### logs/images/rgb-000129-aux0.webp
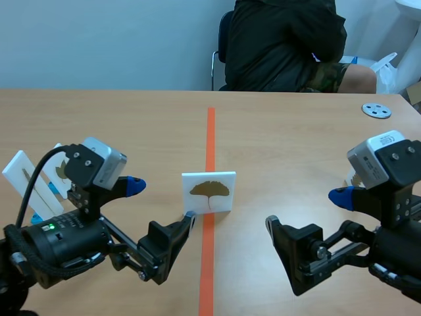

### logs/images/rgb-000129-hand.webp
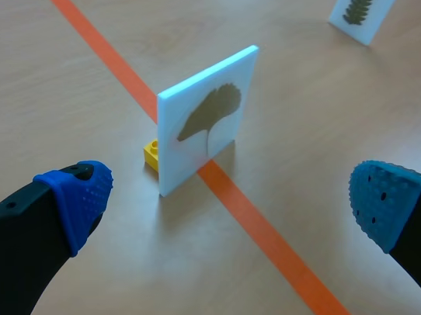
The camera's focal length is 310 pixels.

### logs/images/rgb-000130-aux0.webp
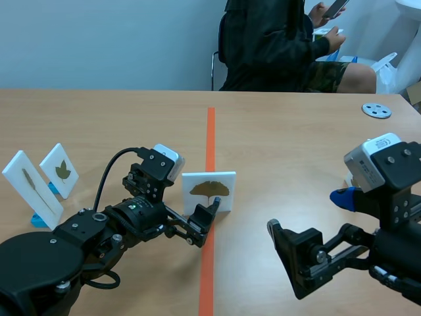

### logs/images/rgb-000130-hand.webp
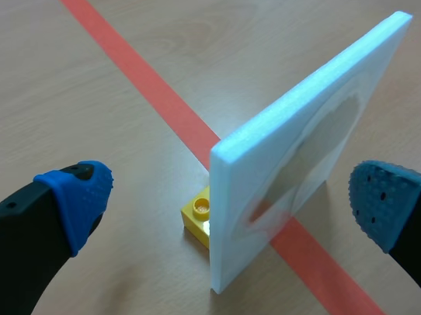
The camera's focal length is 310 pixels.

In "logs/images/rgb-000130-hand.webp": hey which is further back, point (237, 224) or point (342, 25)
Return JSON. {"result": "point (342, 25)"}
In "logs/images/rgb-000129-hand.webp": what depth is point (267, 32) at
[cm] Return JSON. {"result_cm": 35.3}
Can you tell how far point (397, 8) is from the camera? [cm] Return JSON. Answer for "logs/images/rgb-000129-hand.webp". {"result_cm": 40.8}
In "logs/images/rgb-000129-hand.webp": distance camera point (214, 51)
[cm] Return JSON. {"result_cm": 32.6}
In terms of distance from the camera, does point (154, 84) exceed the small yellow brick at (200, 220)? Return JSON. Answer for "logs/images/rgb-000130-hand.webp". {"result": true}
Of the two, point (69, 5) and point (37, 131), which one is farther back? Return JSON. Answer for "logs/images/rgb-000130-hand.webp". {"result": "point (69, 5)"}
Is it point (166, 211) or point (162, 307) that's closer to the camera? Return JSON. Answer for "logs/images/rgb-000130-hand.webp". {"result": "point (162, 307)"}
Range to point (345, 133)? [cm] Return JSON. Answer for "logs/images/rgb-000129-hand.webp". {"result_cm": 28.4}
